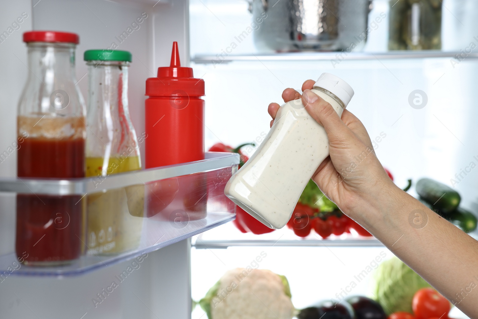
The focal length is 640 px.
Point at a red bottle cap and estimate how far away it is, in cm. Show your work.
Location: (175, 79)
Edge pixels: (146, 79), (203, 80)
Apparent size = sqrt((203 - 146)^2 + (80 - 79)^2) = 57 px
Physical size: about 6.1 cm
Depth = focal length * physical size / apparent size = 640 * 6.1 / 57 = 68.5 cm
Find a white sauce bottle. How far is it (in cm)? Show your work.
Location: (287, 158)
Edge pixels: (250, 213), (337, 77)
Apparent size = sqrt((337 - 250)^2 + (213 - 77)^2) = 161 px
Physical size: about 16.5 cm
Depth = focal length * physical size / apparent size = 640 * 16.5 / 161 = 65.6 cm
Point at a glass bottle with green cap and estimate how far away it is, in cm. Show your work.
Location: (111, 154)
Edge pixels: (105, 50), (116, 252)
Apparent size = sqrt((116 - 105)^2 + (252 - 50)^2) = 202 px
Physical size: about 19.5 cm
Depth = focal length * physical size / apparent size = 640 * 19.5 / 202 = 61.8 cm
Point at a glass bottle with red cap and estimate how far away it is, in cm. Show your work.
Location: (50, 149)
Edge pixels: (48, 264), (50, 31)
Apparent size = sqrt((50 - 48)^2 + (264 - 31)^2) = 233 px
Physical size: about 20.1 cm
Depth = focal length * physical size / apparent size = 640 * 20.1 / 233 = 55.2 cm
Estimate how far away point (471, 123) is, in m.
1.02
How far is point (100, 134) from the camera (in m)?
0.62
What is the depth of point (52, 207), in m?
0.54
